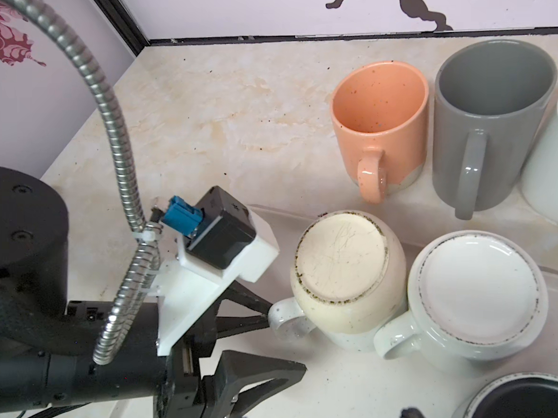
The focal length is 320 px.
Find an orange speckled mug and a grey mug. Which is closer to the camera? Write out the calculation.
Orange speckled mug: pixel (380, 100), depth ~ 33.2 cm
Grey mug: pixel (497, 78), depth ~ 26.4 cm
Comparison: 26.4 < 33.2
Closer: grey mug
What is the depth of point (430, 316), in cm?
20.1
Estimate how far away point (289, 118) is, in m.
0.448
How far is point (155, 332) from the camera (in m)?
0.198
